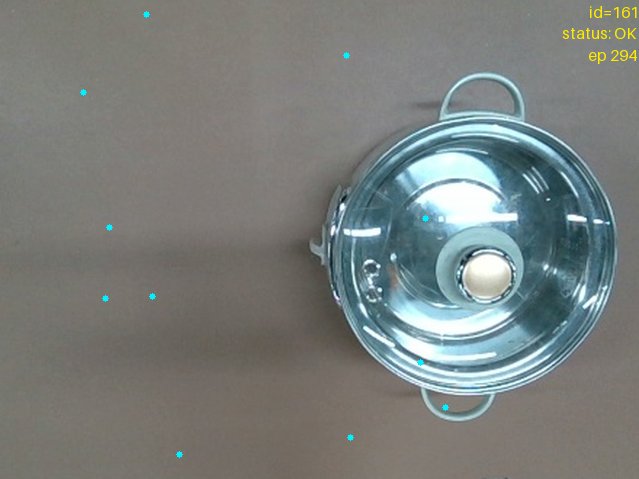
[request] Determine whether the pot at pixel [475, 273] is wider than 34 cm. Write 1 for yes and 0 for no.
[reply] 0
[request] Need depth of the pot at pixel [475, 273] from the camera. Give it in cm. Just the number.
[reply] 43.3
